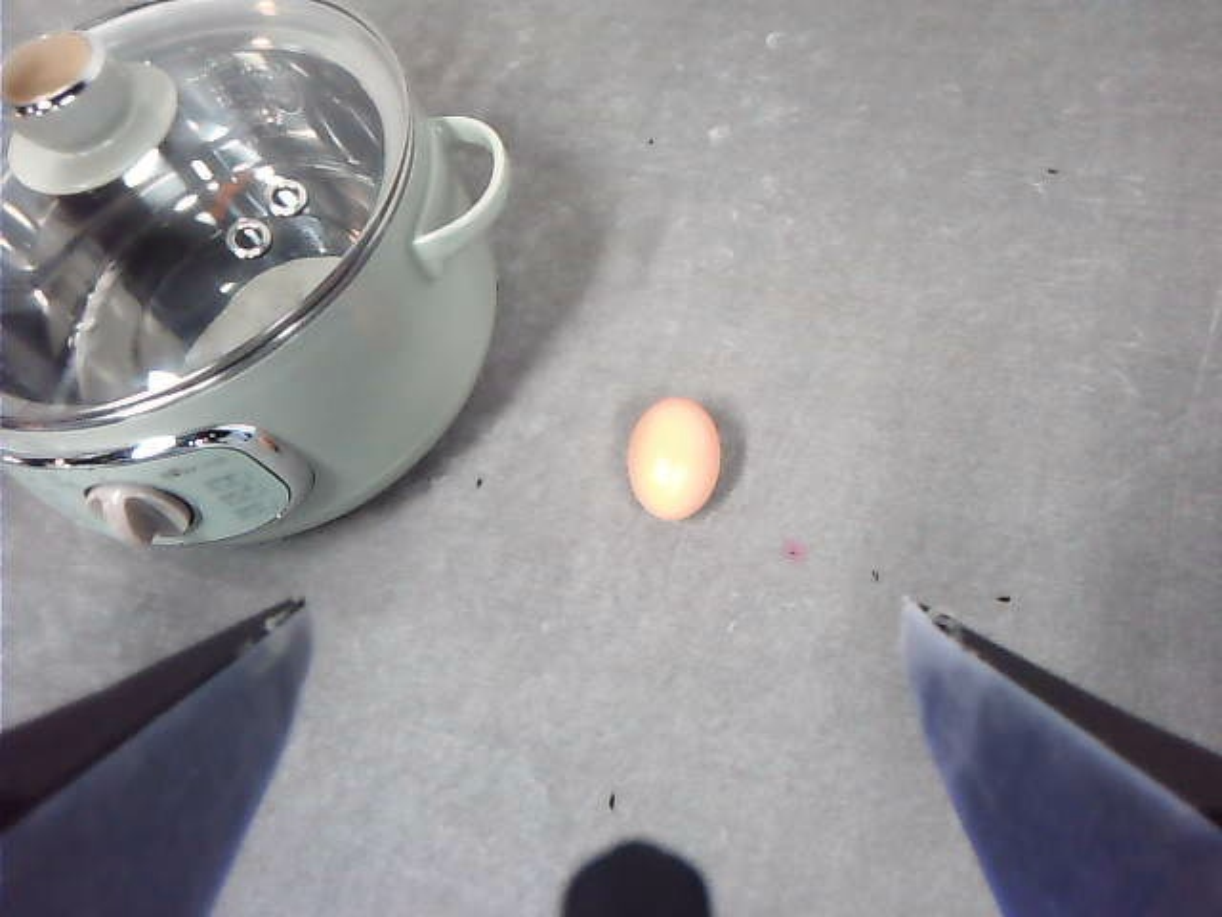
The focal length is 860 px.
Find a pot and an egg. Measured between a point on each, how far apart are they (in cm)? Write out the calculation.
Pot: pixel (252, 277), depth: about 49.3 cm
Egg: pixel (676, 444), depth: about 38.4 cm
Gap across the image: about 25.4 cm
Depth gap = 49.3 - 38.4 = 10.9 cm
Distance = sqrt(gap across the image^2 + depth gap^2) = sqrt(25.4^2 + 10.9^2) = 27.6 cm
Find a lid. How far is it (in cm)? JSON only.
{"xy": [210, 151], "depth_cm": 43.4}
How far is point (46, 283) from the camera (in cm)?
42.3
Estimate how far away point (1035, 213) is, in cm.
45.2
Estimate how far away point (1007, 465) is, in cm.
39.4
